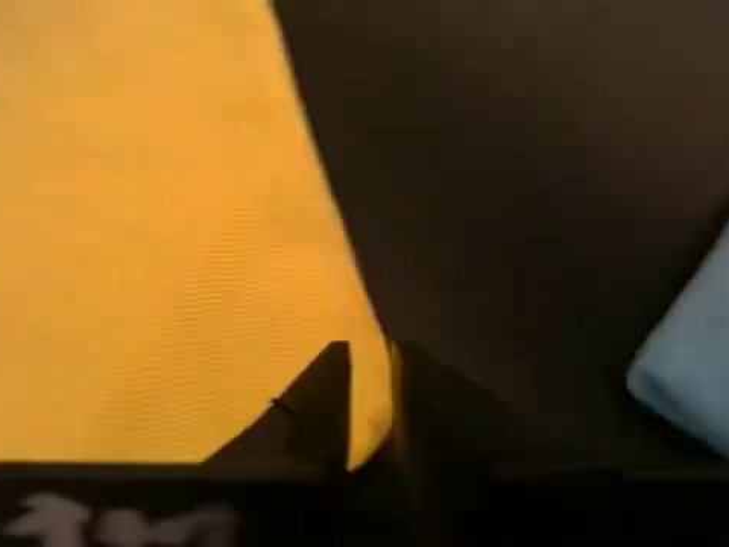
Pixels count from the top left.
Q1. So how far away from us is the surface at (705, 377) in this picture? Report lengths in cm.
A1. 15.2

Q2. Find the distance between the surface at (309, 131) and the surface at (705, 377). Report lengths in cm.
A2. 15.9

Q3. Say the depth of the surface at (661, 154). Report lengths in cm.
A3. 20.6

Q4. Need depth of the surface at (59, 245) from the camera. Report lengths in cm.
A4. 17.1

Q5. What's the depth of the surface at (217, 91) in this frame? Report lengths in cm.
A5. 20.2

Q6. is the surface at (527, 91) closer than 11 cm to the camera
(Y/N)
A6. N.

